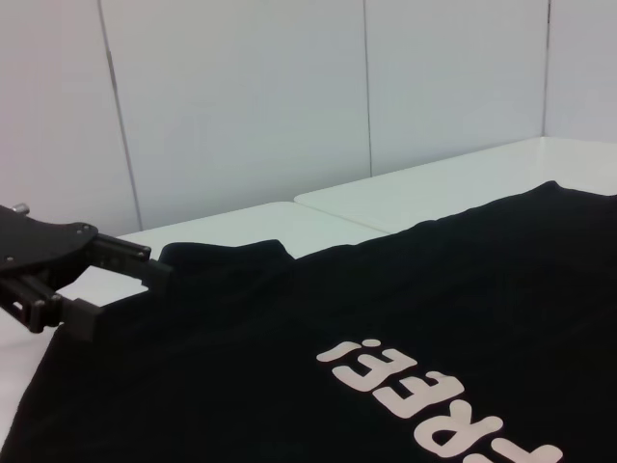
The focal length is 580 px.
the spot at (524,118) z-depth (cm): 111.1
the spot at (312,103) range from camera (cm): 90.3
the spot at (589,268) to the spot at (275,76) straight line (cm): 52.2
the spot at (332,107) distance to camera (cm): 92.0
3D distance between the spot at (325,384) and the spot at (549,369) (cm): 14.6
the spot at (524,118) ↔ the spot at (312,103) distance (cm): 45.1
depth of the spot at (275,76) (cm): 86.3
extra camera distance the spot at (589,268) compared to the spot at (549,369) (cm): 15.1
